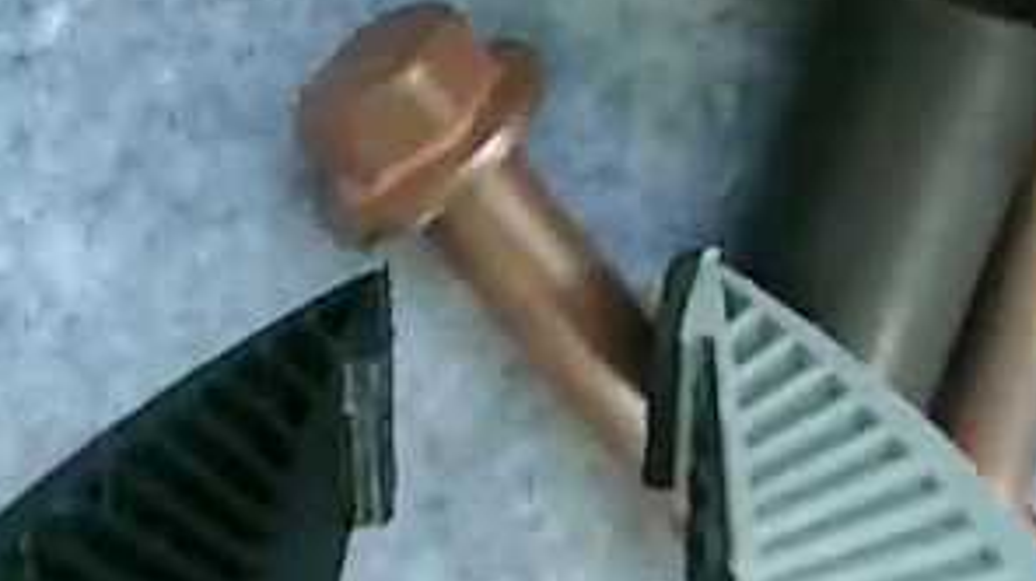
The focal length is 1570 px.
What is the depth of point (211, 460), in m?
0.10
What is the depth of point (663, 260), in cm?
13.0
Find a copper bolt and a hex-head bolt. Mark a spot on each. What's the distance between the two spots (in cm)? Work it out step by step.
Copper bolt: at (1006, 383), depth ≈ 12.4 cm
Hex-head bolt: at (414, 117), depth ≈ 11.3 cm
Difference across the image ≈ 5.1 cm
Depth difference = 12.4 - 11.3 = 1.1 cm
Total distance = sqrt(difference across the image^2 + depth difference^2) = sqrt(5.1^2 + 1.1^2) = 5.2 cm
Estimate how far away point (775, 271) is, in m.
0.12
